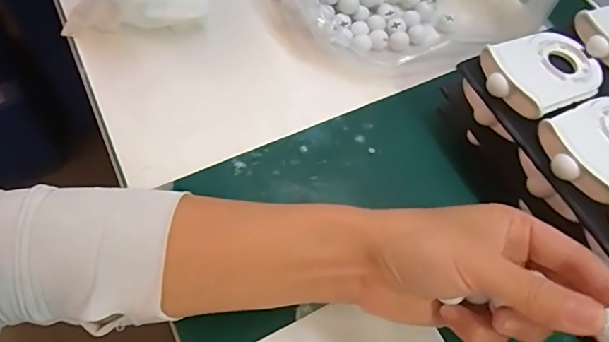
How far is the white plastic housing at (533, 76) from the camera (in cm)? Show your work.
Opposite edges: (487, 89), (597, 62)
True size ≈ 7.6 cm
Size in pixels = √((597 − 487)² + (89 − 62)²) = 113 px
Focal length ≈ 500 px
Distance = focal length × true size ÷ size in pixels = 500 × 7.6 ÷ 113 = 33.6 cm
